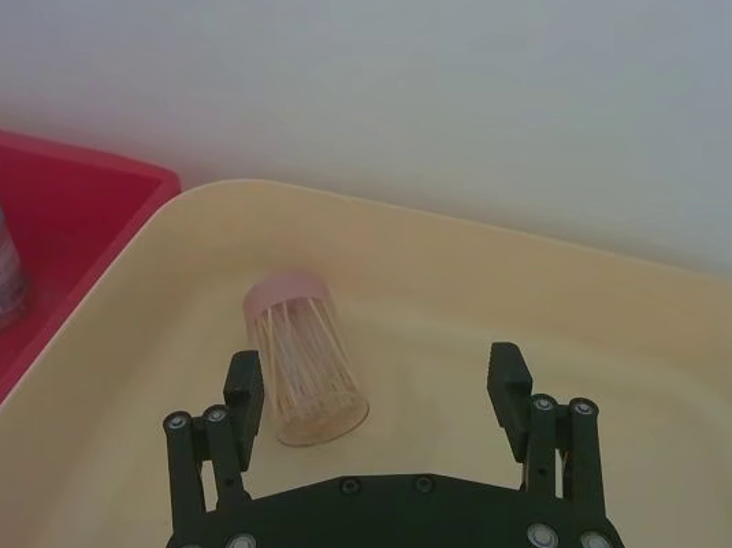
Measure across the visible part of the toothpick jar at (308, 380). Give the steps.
Real size ≈ 9.4 cm
Opposite edges: (273, 274), (329, 441)
Apparent size = √((329 − 273)² + (441 − 274)²) = 176 px
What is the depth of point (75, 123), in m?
0.374
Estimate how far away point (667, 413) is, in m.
0.315
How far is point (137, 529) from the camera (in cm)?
23.7
